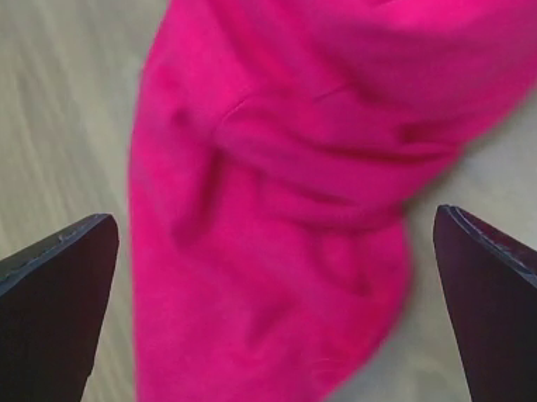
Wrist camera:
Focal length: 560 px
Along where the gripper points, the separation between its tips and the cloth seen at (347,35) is 0.078 m.
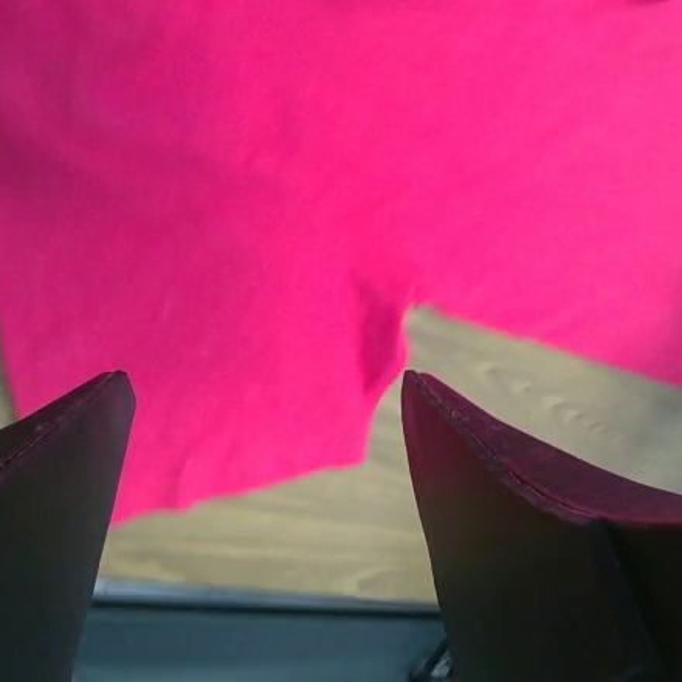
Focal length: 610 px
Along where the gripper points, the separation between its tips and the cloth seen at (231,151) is 0.097 m.
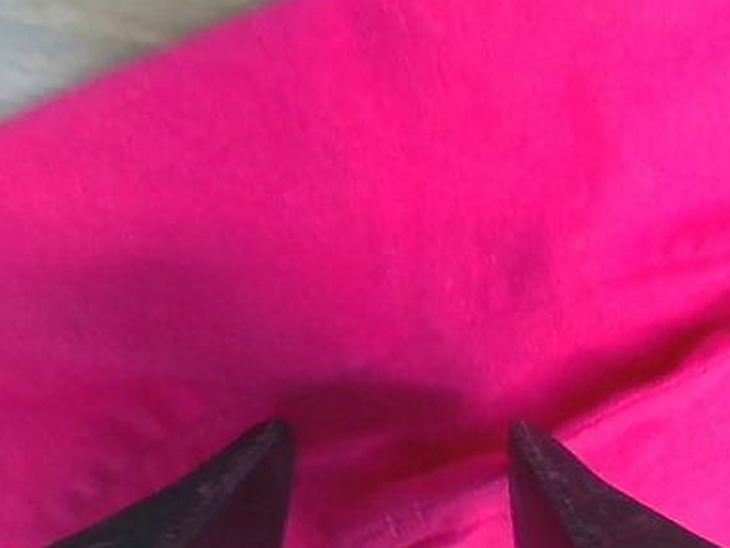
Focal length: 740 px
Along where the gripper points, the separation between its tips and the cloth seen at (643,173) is 0.041 m.
